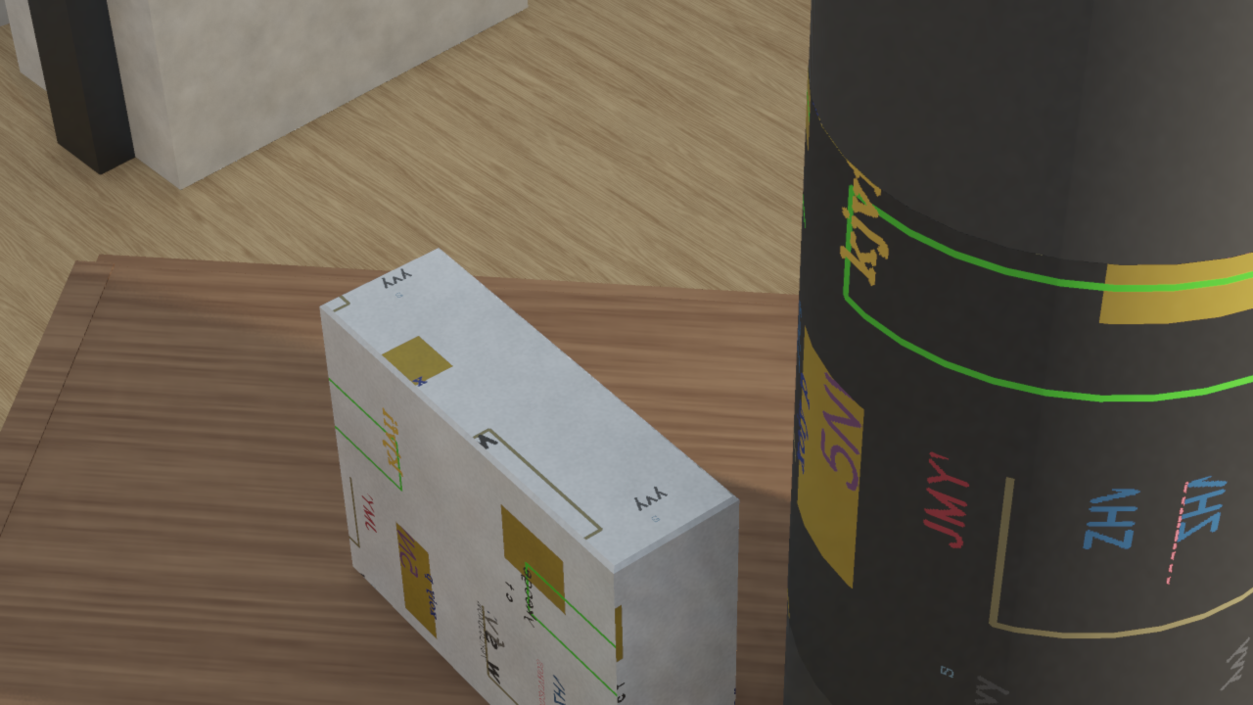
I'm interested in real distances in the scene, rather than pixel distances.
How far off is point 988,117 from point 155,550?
0.814 feet

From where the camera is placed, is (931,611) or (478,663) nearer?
(931,611)

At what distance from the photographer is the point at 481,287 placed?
463mm

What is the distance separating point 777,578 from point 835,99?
6.82 inches

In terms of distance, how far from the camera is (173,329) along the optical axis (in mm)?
566

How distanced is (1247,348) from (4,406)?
223.7 centimetres

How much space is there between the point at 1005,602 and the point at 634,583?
6.6 centimetres

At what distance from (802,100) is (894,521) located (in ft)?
8.148

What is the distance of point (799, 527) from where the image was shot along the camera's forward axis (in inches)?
16.50

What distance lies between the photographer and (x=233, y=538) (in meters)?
0.515

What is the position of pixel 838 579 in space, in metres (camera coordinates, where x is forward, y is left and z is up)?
(0.406, -0.035, -0.037)

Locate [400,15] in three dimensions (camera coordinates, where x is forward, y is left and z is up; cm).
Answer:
(284.0, 26.1, 39.0)

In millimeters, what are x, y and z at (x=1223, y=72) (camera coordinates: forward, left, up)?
(314, -76, 36)

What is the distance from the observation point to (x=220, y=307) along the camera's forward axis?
1.876 ft

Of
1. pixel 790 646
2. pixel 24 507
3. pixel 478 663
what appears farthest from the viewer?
pixel 24 507

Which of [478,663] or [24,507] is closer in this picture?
[478,663]

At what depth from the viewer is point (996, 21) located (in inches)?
12.45

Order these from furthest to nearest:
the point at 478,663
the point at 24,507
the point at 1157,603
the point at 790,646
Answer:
the point at 24,507, the point at 478,663, the point at 790,646, the point at 1157,603

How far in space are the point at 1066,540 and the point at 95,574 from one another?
22.4cm

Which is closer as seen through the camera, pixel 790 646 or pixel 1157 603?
pixel 1157 603

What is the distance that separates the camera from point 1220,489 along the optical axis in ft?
1.205

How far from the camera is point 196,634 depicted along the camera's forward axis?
495 millimetres

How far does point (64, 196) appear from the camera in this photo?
272.7cm
